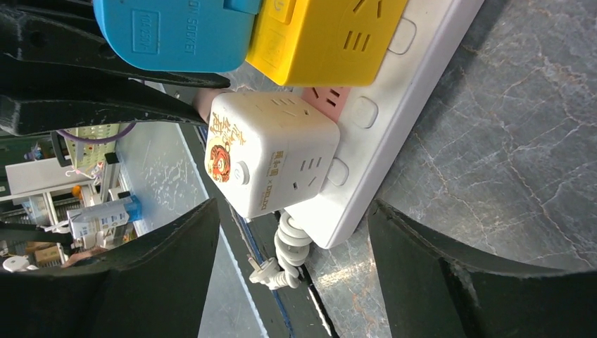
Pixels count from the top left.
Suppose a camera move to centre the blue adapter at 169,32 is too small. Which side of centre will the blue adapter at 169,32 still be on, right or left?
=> left
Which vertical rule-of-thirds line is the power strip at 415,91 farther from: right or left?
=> left
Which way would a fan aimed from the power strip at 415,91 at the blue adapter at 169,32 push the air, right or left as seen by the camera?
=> left
